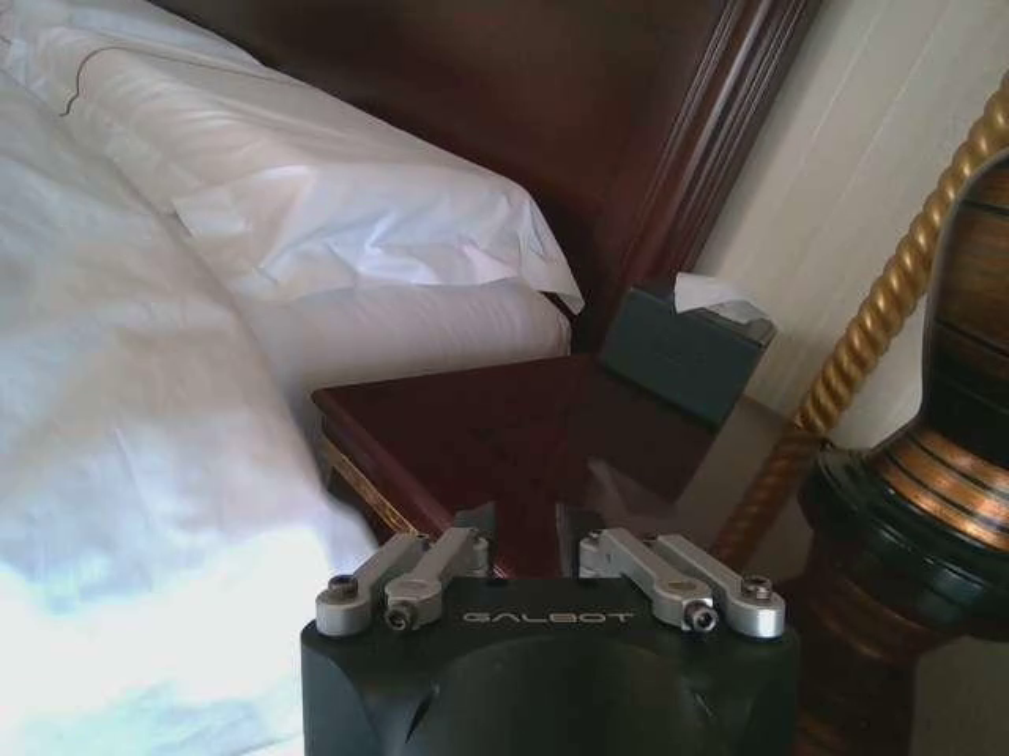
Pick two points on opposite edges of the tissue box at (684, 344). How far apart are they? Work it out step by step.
Real span ≈ 12.1 cm
Edge pixels: (620, 312), (749, 376)
Span in pixels = √((749 - 620)² + (376 - 312)²) = 144 px
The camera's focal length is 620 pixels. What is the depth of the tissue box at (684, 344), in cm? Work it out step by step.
Depth = focal length × real span / span in pixels = 620 × 12.1 / 144 = 52.1 cm
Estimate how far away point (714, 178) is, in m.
0.707
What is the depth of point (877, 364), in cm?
67.5
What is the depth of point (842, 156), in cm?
66.6
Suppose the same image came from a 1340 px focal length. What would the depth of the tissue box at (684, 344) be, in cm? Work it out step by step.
Depth = focal length × real span / span in pixels = 1340 × 12.1 / 144 = 112.6 cm
